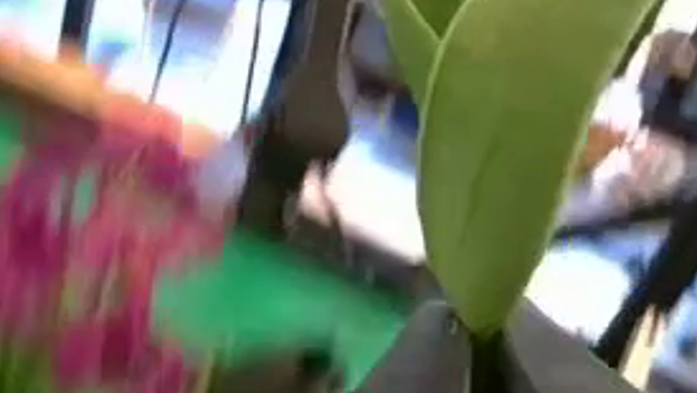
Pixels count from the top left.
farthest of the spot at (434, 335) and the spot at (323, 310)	the spot at (323, 310)
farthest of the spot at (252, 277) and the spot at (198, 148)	the spot at (198, 148)
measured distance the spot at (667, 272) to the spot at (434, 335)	68 cm
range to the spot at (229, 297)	72 cm
